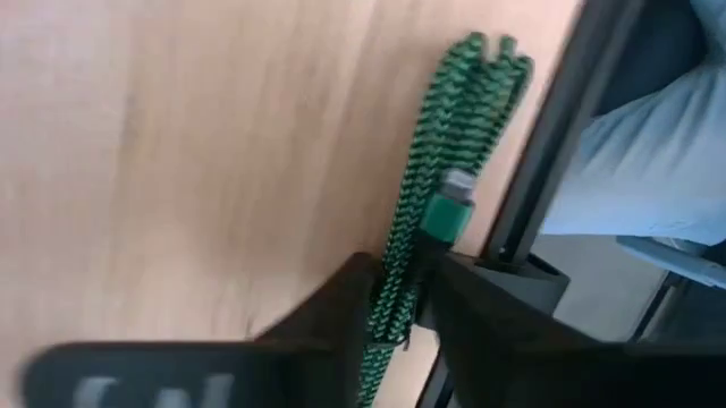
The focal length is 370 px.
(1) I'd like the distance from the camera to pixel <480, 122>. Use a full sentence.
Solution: The camera sees pixel <480, 122> at a depth of 8.5 cm.
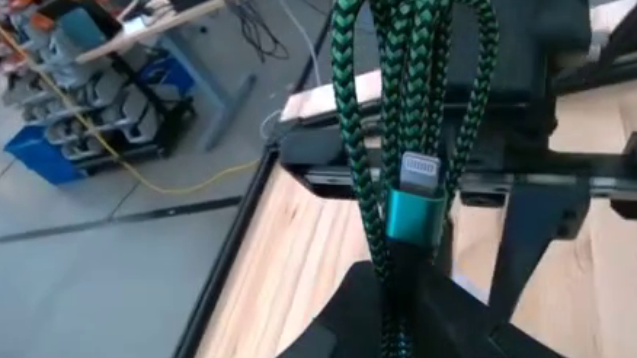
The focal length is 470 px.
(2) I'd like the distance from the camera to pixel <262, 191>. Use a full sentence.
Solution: The camera sees pixel <262, 191> at a depth of 79.9 cm.
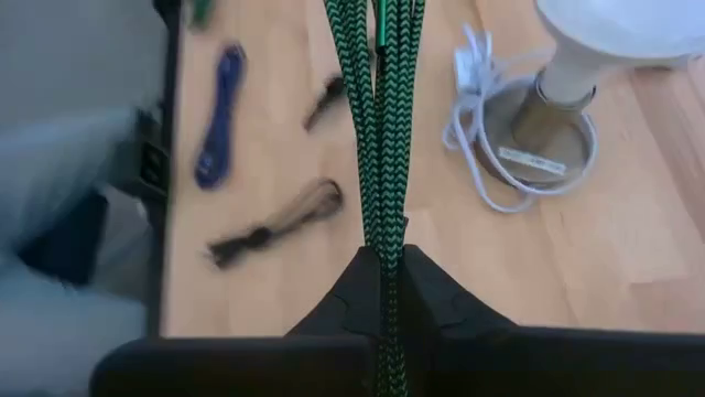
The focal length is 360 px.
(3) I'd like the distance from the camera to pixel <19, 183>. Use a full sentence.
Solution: The camera sees pixel <19, 183> at a depth of 64.5 cm.
